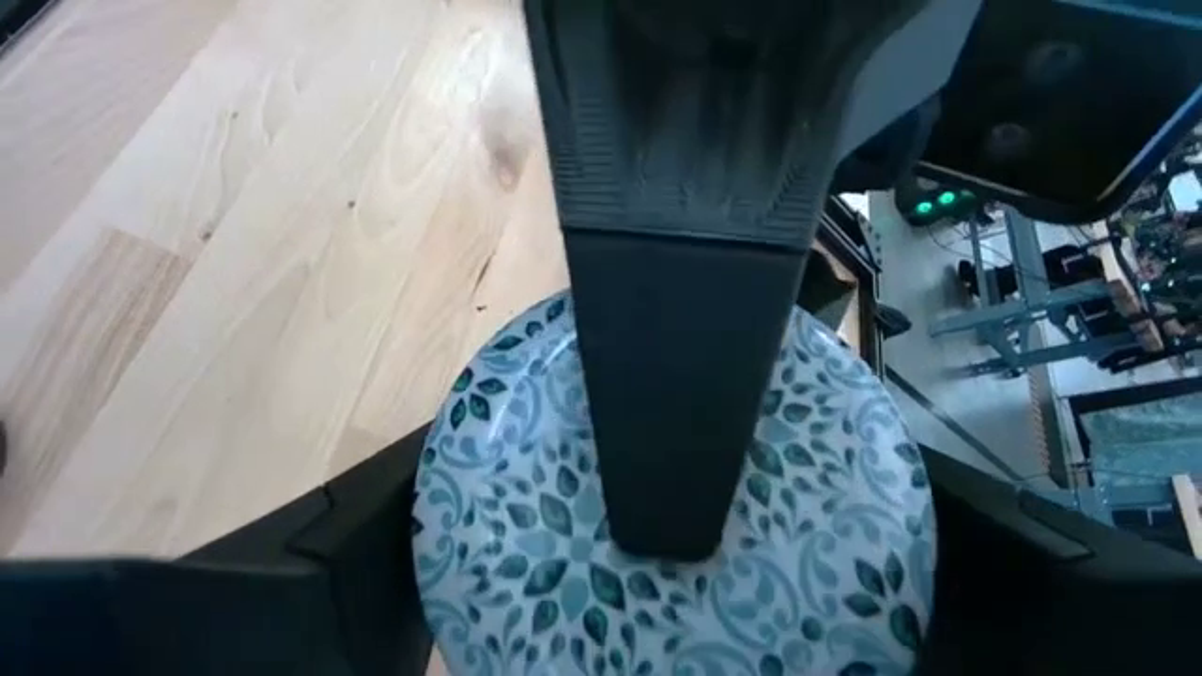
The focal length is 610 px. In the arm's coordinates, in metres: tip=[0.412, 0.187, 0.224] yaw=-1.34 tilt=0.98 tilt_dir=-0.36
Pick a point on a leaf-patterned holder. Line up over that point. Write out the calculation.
Leaf-patterned holder: pixel (508, 470)
Where the gripper would land: (291, 528)
Error right in the picture ≈ -0.039 m (as if seen from straight overhead; perspective puts the point's pixel right of the landing spot)
Error up in the picture ≈ -0.012 m (as if seen from straight overhead; perspective puts the point's pixel above the landing spot)
Picture right, in the arm's axes = (cos(yaw), sin(yaw)) = (cos(-1.34), sin(-1.34)) = (0.229, -0.973)
Picture up, in the arm's axes = (-sin(yaw), cos(yaw)) = (0.973, 0.229)
Move = error right · picture right + error up · picture up = -0.039 · (0.229, -0.973) + (-0.012) · (0.973, 0.229) = (-0.021, 0.035) m
Goal = tip + move = (0.412, 0.187) + (-0.021, 0.035) = (0.391, 0.222) m
Distance to move = √((-0.021)² + 0.035²) = 0.041 m
Lined up already (within 0.02 m)? 0.041 ≥ 0.02, so no
